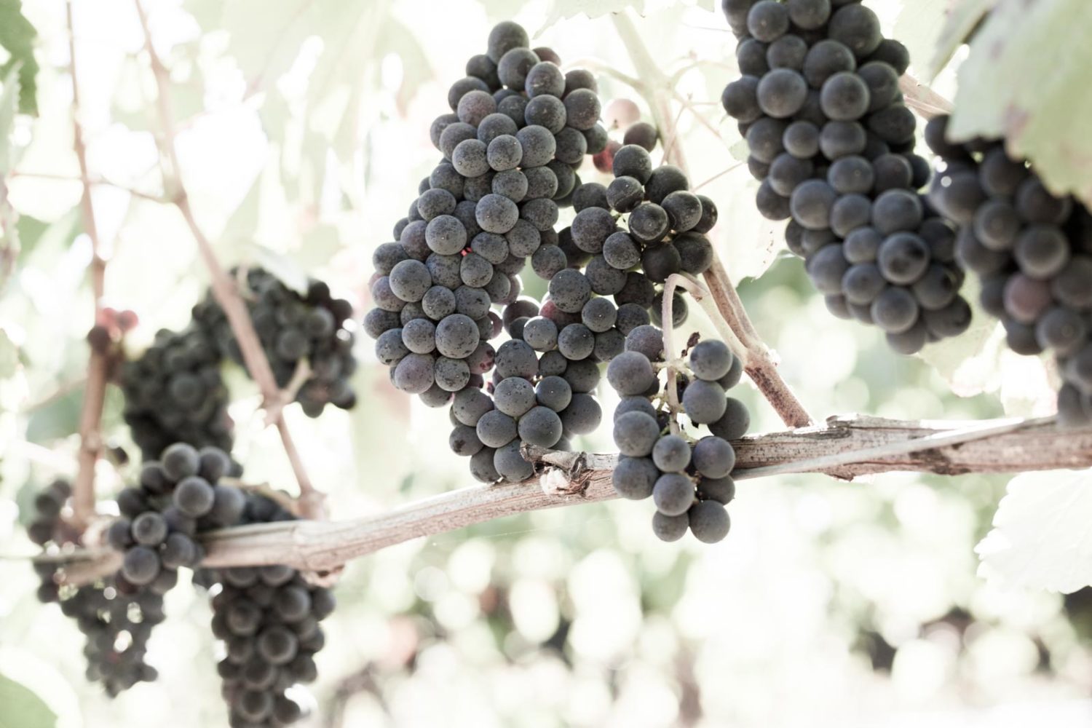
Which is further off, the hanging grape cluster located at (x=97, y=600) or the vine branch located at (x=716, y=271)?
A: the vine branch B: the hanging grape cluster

B

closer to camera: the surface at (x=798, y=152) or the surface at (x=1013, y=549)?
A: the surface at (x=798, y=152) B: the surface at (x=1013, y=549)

A

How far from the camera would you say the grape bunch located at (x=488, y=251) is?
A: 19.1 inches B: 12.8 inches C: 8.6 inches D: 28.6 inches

A

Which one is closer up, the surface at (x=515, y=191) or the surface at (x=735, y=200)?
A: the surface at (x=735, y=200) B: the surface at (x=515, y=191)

B

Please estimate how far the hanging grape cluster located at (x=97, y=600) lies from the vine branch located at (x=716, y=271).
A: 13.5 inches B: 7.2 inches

A

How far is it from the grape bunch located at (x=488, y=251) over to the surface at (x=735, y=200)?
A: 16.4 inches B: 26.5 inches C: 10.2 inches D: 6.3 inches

D

